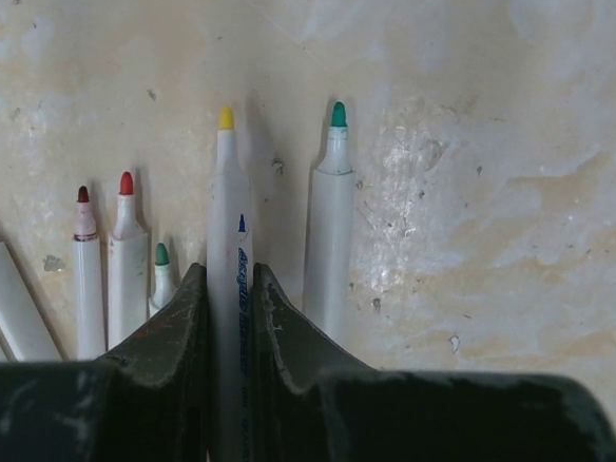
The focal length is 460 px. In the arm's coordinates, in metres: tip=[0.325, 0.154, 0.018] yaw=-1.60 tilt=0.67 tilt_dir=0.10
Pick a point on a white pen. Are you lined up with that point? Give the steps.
White pen: at (3, 290)
Where the gripper would land if lowered straight down: (237, 271)
Error right in the picture ≈ -0.078 m
Error up in the picture ≈ -0.007 m
Picture right, in the arm's axes = (cos(yaw), sin(yaw)) = (cos(-1.60), sin(-1.60)) = (-0.029, -1.000)
Picture up, in the arm's axes = (-sin(yaw), cos(yaw)) = (1.000, -0.029)
Move = error right × picture right + error up × picture up = -0.078 × (-0.029, -1.000) + (-0.007) × (1.000, -0.029) = (-0.005, 0.078) m
Target = tip + move = (0.325, 0.154) + (-0.005, 0.078) = (0.320, 0.232) m
Distance to move = √((-0.005)² + 0.078²) = 0.078 m
Lined up (within 0.02 m)? 0.078 ≥ 0.02, so no
